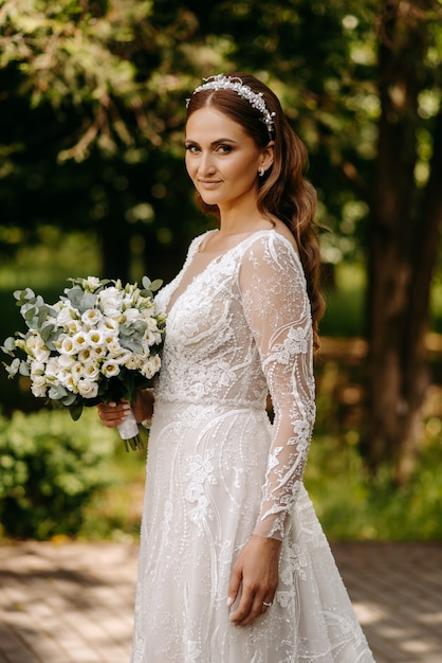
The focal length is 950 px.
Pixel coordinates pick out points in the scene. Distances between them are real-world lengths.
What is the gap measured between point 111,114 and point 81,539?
3203 millimetres

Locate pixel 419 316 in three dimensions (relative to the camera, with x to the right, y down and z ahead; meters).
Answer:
(1.76, -0.14, 8.42)

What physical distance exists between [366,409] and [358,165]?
9.34 ft

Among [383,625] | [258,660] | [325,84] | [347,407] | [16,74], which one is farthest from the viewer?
[347,407]

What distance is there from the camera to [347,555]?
6.27 meters

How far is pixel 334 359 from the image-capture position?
1441 cm

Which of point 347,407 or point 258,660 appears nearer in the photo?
point 258,660

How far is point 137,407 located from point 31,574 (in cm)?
304

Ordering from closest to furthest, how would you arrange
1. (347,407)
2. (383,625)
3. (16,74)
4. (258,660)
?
(258,660) < (383,625) < (16,74) < (347,407)

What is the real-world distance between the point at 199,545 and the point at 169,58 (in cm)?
429

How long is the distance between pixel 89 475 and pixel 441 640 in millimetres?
2815

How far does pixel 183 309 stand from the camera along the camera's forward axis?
9.22ft

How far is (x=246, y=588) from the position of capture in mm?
2566

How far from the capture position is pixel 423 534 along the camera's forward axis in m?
6.93

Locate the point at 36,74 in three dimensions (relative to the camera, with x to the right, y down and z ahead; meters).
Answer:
(-1.09, -1.51, 5.59)

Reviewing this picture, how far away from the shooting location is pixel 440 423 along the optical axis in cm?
1098

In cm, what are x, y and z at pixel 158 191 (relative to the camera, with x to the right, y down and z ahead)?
(-68, -151, 1021)

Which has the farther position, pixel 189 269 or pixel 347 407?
pixel 347 407

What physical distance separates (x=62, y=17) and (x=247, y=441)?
10.9ft

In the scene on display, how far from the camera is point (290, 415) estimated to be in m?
2.59

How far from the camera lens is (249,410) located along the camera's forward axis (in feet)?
9.23

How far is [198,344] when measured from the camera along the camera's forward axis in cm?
279

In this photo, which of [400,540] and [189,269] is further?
[400,540]
